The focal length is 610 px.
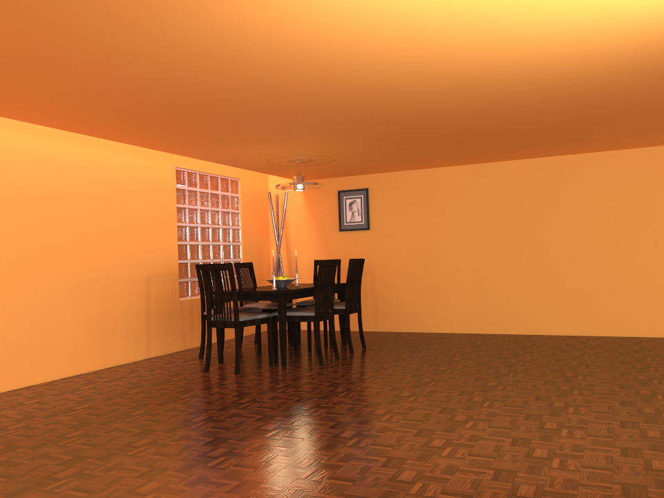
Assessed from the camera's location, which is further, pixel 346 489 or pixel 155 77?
pixel 155 77

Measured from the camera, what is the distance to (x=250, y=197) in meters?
6.82

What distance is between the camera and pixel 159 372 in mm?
4517

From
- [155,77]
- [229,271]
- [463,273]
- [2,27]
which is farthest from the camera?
[463,273]

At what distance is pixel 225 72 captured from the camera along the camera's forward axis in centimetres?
290

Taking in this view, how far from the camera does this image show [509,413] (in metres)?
3.04

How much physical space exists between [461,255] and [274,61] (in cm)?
390

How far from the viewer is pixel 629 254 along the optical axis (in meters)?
5.56

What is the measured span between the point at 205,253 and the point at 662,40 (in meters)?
4.44

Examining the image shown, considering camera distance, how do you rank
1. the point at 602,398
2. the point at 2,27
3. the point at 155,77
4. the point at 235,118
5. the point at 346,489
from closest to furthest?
the point at 346,489 → the point at 2,27 → the point at 155,77 → the point at 602,398 → the point at 235,118

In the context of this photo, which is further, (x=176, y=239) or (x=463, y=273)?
(x=463, y=273)

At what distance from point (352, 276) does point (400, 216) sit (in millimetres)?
1485

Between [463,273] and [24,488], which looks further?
[463,273]

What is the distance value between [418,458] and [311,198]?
478cm

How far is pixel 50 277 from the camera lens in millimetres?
4376

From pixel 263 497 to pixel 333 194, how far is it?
4.99 meters

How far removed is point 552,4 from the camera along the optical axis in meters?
2.25

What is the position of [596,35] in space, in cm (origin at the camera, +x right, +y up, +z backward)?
(112, 91, -258)

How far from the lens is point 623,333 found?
558cm

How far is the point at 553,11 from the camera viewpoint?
2.31 meters

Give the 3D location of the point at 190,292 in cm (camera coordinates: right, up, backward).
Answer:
(-136, -41, -583)

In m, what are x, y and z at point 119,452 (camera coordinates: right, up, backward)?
(-0.92, -0.88, -2.62)

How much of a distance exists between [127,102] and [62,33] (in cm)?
103
